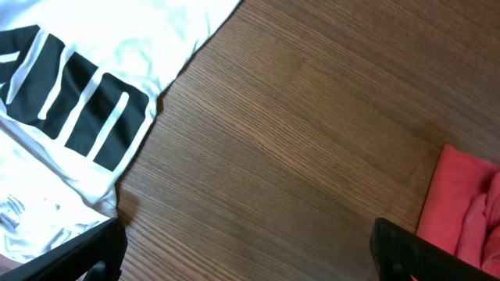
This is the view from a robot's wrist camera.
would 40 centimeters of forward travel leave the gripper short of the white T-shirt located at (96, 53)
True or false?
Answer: False
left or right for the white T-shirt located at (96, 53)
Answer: Left
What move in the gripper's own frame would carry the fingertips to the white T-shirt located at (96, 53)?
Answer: Left by 13.7 centimeters, up by 4.4 centimeters, forward by 16.6 centimeters
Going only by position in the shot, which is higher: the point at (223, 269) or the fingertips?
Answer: The fingertips
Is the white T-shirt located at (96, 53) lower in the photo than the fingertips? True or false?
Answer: False
